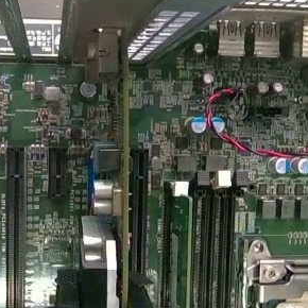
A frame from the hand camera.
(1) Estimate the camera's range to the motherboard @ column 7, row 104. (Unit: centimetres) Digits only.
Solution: 20.2
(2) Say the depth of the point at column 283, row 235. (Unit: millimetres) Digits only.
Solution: 239
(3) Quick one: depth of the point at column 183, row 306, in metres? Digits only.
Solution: 0.217
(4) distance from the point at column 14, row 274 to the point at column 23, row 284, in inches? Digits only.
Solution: 0.3
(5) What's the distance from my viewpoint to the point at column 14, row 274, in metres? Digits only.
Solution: 0.206
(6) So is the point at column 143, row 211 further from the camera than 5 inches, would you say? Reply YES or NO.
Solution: YES
